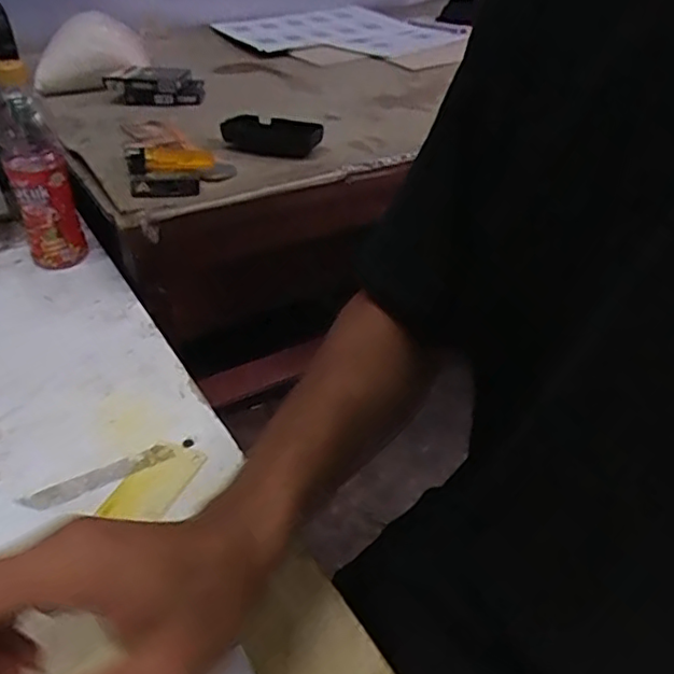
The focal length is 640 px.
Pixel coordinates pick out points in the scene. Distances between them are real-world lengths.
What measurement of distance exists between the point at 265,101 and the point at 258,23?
45.8cm

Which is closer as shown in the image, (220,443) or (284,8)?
(220,443)

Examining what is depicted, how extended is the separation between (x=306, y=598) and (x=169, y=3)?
1.01m

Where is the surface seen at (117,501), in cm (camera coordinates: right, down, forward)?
(-14.2, 10.7, 41.8)

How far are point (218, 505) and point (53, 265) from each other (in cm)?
47.0

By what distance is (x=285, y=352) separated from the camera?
1.21 m

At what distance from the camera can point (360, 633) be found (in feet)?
1.14

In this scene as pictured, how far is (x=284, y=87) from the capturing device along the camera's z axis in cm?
92.0

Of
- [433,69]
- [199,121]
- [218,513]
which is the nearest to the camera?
[218,513]

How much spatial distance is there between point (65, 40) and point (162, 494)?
0.69 meters

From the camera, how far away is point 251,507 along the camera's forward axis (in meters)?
0.30

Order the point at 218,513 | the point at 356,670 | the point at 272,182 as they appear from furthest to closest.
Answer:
1. the point at 272,182
2. the point at 356,670
3. the point at 218,513

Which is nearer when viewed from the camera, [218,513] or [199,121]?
[218,513]

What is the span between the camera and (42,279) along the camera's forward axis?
66.8cm

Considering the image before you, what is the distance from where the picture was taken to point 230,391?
3.712 ft

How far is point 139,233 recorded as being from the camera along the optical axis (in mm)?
581

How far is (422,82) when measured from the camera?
979 millimetres

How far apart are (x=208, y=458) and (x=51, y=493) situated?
105 mm

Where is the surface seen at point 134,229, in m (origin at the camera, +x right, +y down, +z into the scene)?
(-0.181, -0.096, 0.574)

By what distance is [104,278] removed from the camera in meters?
0.67

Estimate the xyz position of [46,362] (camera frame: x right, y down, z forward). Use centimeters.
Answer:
(-24.6, 2.1, 54.7)

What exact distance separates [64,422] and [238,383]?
661 mm
